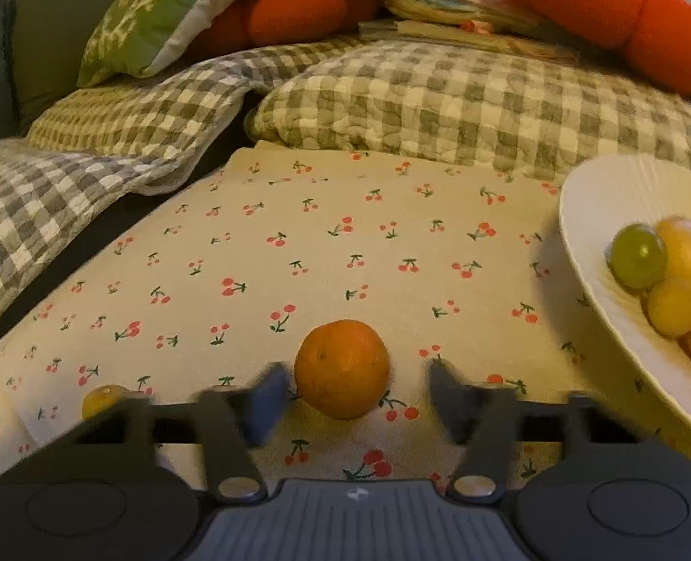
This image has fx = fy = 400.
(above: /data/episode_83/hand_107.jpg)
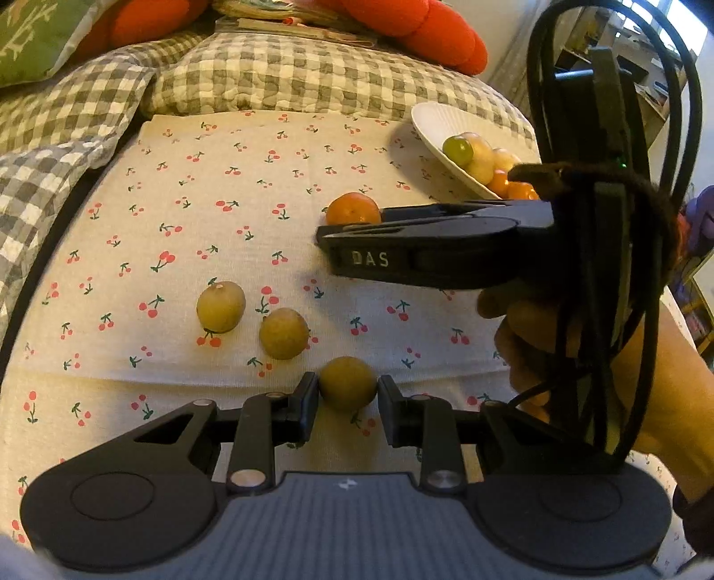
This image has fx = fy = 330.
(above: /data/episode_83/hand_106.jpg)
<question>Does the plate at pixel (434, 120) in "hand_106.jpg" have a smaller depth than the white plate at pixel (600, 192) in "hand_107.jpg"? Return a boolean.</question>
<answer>False</answer>
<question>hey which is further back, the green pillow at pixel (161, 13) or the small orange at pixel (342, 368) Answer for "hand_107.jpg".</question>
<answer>The green pillow</answer>
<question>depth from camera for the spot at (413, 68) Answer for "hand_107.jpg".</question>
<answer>11.3 in</answer>
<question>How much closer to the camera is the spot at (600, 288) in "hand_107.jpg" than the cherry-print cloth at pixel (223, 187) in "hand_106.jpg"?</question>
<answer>4.2 in</answer>
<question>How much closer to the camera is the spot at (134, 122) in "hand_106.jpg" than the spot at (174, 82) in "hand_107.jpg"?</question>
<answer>2.9 in</answer>
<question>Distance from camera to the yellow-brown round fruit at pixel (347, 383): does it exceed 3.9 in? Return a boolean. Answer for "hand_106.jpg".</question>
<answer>True</answer>
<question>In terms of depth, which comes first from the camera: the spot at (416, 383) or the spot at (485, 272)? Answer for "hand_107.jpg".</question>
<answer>The spot at (416, 383)</answer>
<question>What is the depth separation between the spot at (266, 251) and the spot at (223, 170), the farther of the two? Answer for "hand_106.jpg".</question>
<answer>1.5 in</answer>
